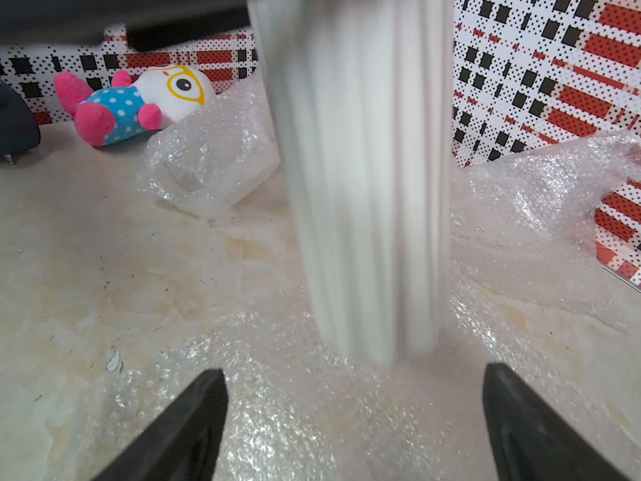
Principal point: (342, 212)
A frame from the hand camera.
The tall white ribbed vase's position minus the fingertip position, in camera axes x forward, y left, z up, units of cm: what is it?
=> (-0.3, -0.7, 7.0)
